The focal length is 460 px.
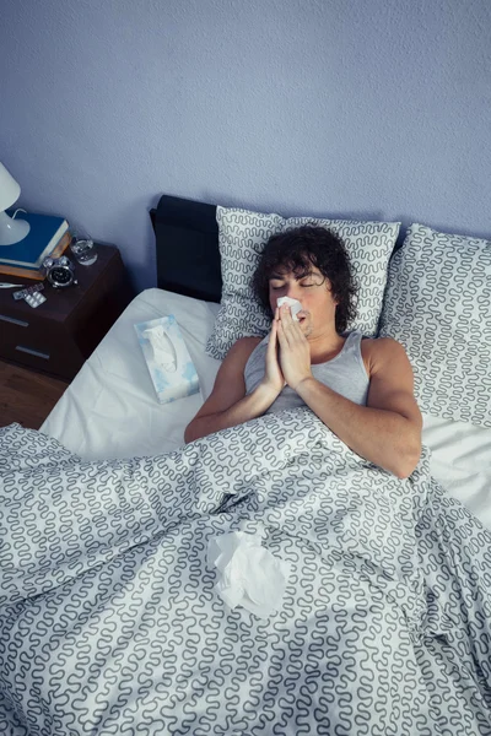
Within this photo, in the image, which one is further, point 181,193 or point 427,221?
point 181,193

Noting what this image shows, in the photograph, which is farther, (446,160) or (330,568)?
(446,160)

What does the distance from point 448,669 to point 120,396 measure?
121cm

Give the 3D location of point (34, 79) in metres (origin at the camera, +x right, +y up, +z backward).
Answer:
(-0.74, 1.01, -1.60)

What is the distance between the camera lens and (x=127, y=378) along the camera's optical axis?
65.5 inches

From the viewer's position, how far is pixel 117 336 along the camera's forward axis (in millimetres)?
1796

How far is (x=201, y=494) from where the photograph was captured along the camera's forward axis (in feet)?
3.69

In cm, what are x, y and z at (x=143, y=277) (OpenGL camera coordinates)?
(-49, 43, -219)

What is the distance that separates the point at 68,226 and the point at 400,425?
1.65 metres

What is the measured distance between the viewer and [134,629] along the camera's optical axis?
950 mm

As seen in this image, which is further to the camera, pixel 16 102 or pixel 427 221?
pixel 16 102

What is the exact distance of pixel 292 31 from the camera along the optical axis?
1.18m

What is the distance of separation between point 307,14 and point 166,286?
1.07m

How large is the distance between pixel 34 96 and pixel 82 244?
1.86ft

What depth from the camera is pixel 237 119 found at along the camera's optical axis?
1418mm

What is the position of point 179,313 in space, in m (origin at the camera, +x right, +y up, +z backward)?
(-0.26, 0.22, -1.82)

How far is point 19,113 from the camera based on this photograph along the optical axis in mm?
1721

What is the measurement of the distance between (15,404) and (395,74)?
2055mm

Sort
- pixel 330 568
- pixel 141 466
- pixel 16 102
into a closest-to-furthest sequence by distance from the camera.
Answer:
pixel 330 568
pixel 141 466
pixel 16 102

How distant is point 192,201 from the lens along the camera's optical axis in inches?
66.3

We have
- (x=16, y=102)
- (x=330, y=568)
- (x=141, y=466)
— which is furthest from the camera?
(x=16, y=102)

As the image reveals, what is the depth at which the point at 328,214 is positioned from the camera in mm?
1530

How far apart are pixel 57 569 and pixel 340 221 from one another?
4.13 feet
